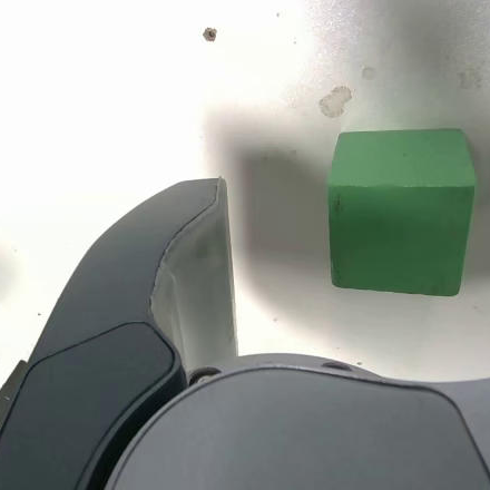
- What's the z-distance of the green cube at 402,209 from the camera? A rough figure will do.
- Approximately 13 cm
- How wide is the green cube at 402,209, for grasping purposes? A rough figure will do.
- Approximately 4 cm
